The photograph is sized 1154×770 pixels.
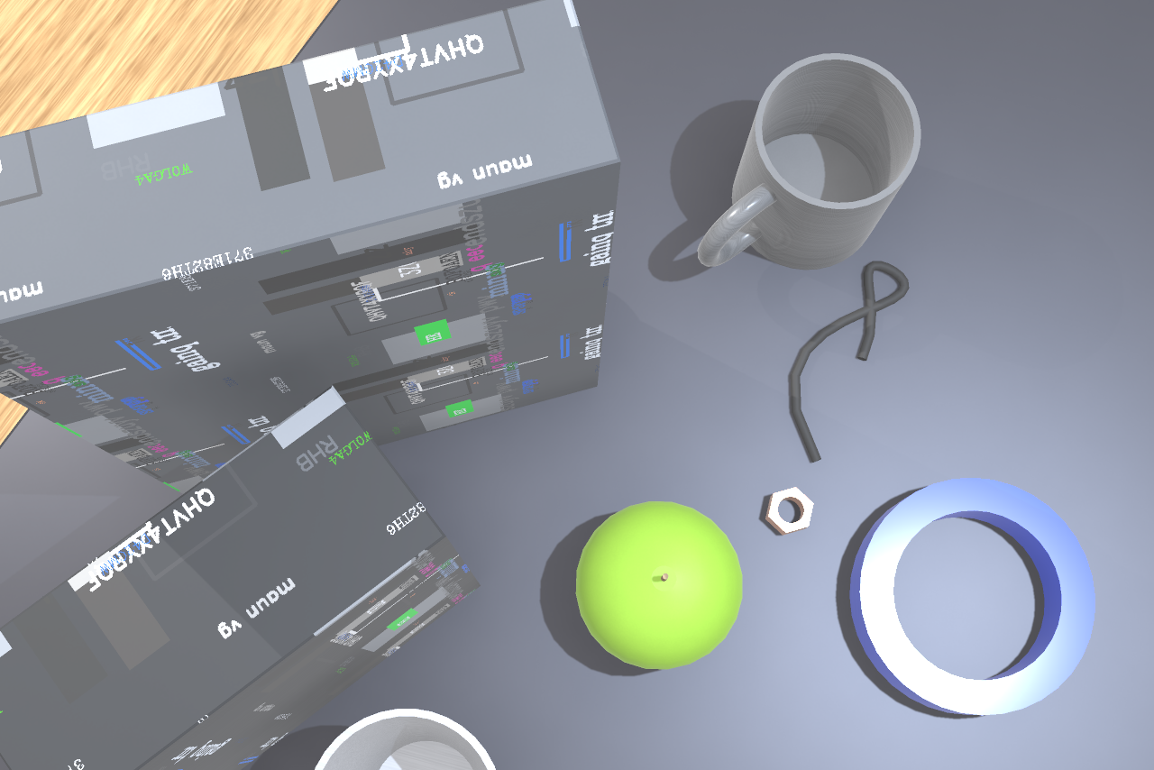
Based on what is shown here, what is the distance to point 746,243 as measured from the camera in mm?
691

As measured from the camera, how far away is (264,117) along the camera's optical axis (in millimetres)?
411

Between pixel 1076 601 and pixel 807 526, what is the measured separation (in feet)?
0.406

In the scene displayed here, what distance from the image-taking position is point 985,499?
2.185 feet

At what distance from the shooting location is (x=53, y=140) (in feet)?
1.341

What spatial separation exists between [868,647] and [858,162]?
237 millimetres

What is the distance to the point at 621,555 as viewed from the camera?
61.9 centimetres

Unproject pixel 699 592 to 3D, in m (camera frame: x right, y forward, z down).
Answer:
(0.052, 0.614, 0.088)

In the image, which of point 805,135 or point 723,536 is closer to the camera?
point 723,536

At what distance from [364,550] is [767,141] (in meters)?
0.339

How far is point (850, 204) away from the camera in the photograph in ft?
2.056

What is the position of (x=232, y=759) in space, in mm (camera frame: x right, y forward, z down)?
(-143, 605, 156)

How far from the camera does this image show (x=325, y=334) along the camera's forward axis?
49.2cm

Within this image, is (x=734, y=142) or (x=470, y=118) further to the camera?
(x=734, y=142)

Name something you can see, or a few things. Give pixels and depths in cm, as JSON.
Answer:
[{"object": "mug", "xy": [825, 155], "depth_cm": 72.2}, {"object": "nut", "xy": [801, 502], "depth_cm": 68.0}]

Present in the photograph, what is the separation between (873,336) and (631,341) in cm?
11.6

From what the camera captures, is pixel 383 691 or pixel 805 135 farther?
pixel 805 135

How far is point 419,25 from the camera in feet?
2.426
